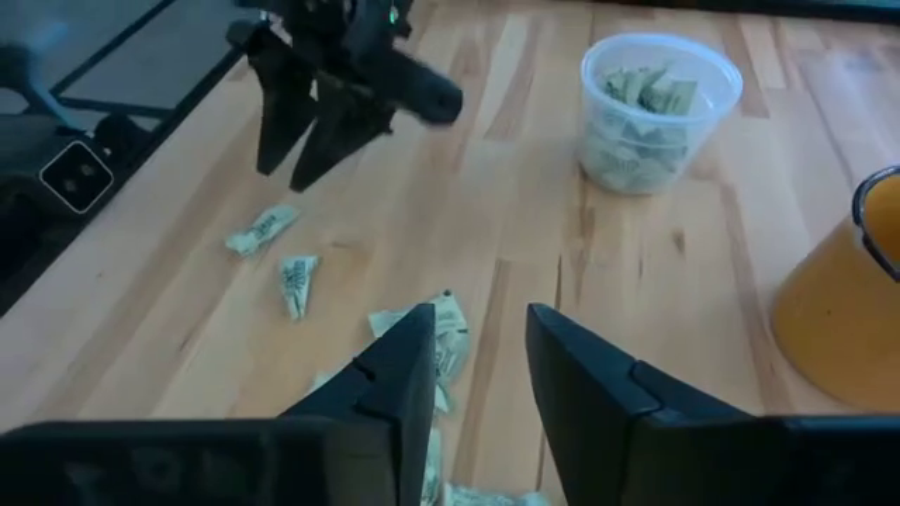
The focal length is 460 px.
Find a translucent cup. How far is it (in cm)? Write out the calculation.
Pixel: (633, 166)
Endpoints: (657, 190), (663, 34)
Span in pixels = sqrt((663 - 657)**2 + (190 - 34)**2) = 156 px
Physical span ~ 11.7 cm
Depth = focal length * physical span / span in pixels = 460 * 11.7 / 156 = 34.5 cm
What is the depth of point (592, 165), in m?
0.351
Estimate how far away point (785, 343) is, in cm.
27.3
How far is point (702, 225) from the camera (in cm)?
33.9
